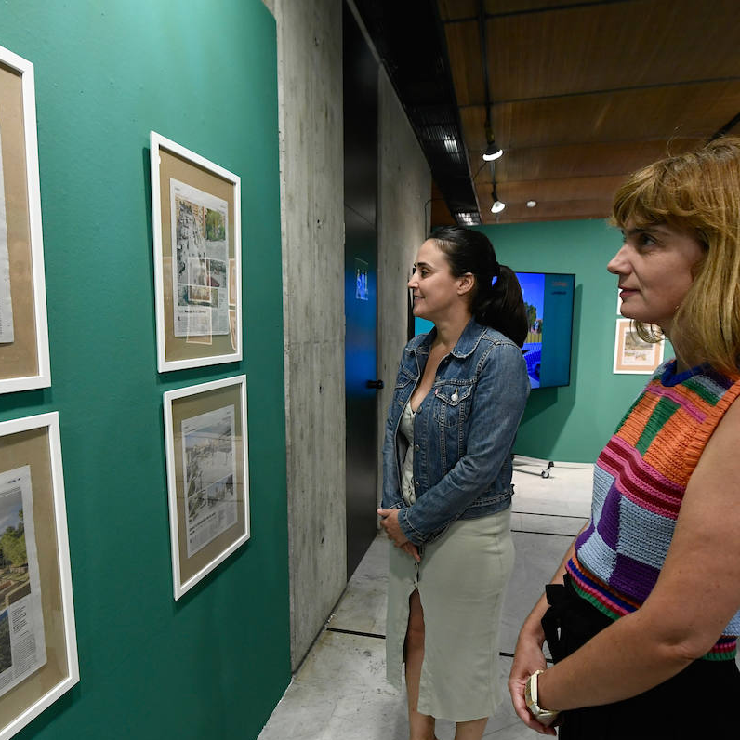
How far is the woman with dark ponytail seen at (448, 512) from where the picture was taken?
160 centimeters
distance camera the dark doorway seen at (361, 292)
315 centimeters
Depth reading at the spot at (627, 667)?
94 centimeters
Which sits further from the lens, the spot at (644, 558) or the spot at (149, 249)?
the spot at (149, 249)
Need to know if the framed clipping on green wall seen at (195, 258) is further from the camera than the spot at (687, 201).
yes
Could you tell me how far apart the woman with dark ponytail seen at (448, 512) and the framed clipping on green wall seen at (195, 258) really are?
81 centimeters
